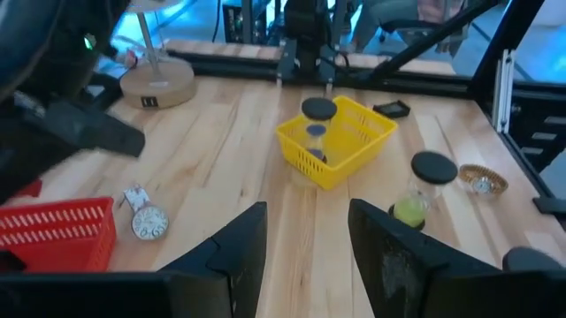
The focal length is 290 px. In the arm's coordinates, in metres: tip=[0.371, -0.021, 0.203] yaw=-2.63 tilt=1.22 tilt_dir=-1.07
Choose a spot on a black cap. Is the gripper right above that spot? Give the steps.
Black cap: pixel (319, 109)
Going straight down, the gripper lands: below the image
Offset right in the image ~ 0.037 m
Offset up in the image ~ 0.256 m
Image right, in the arm's axes = (cos(yaw), sin(yaw)) = (cos(-2.63), sin(-2.63)) = (-0.872, -0.490)
Image up, in the arm's axes = (-sin(yaw), cos(yaw)) = (0.490, -0.872)
Move = offset right * image right + offset up * image up = 0.037 * (-0.872, -0.490) + 0.256 * (0.490, -0.872) = (0.093, -0.241) m
Goal = tip + move = (0.371, -0.021) + (0.093, -0.241) = (0.464, -0.262) m
Distance to move = sqrt(0.093**2 + (-0.241)**2) = 0.258 m
Lined up (within 0.02 m)? 0.258 >= 0.02, so no
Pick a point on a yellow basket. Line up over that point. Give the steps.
Yellow basket: pixel (360, 129)
Going straight down, the gripper lands: below the image
Offset right in the image ~ 0.117 m
Offset up in the image ~ 0.322 m
Image right, in the arm's axes = (cos(yaw), sin(yaw)) = (cos(-2.63), sin(-2.63)) = (-0.872, -0.490)
Image up, in the arm's axes = (-sin(yaw), cos(yaw)) = (0.490, -0.872)
Move = offset right * image right + offset up * image up = 0.117 * (-0.872, -0.490) + 0.322 * (0.490, -0.872) = (0.056, -0.338) m
Goal = tip + move = (0.371, -0.021) + (0.056, -0.338) = (0.427, -0.359) m
Distance to move = sqrt(0.056**2 + (-0.338)**2) = 0.343 m
Already lined up (within 0.02 m)? 0.343 >= 0.02, so no
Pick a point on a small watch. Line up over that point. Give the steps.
Small watch: pixel (150, 220)
Going straight down, the gripper lands: below the image
Offset right in the image ~ -0.162 m
Offset up in the image ~ 0.138 m
Image right, in the arm's axes = (cos(yaw), sin(yaw)) = (cos(-2.63), sin(-2.63)) = (-0.872, -0.490)
Image up, in the arm's axes = (-sin(yaw), cos(yaw)) = (0.490, -0.872)
Move = offset right * image right + offset up * image up = -0.162 * (-0.872, -0.490) + 0.138 * (0.490, -0.872) = (0.209, -0.041) m
Goal = tip + move = (0.371, -0.021) + (0.209, -0.041) = (0.580, -0.062) m
Distance to move = sqrt(0.209**2 + (-0.041)**2) = 0.213 m
Already lined up (within 0.02 m)? 0.213 >= 0.02, so no
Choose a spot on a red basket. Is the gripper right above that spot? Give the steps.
Red basket: pixel (57, 234)
Going straight down, the gripper lands: below the image
Offset right in the image ~ -0.264 m
Offset up in the image ~ 0.121 m
Image right, in the arm's axes = (cos(yaw), sin(yaw)) = (cos(-2.63), sin(-2.63)) = (-0.872, -0.490)
Image up, in the arm's axes = (-sin(yaw), cos(yaw)) = (0.490, -0.872)
Move = offset right * image right + offset up * image up = -0.264 * (-0.872, -0.490) + 0.121 * (0.490, -0.872) = (0.289, 0.024) m
Goal = tip + move = (0.371, -0.021) + (0.289, 0.024) = (0.660, 0.003) m
Distance to move = sqrt(0.289**2 + 0.024**2) = 0.290 m
Lined up (within 0.02 m)? 0.290 >= 0.02, so no
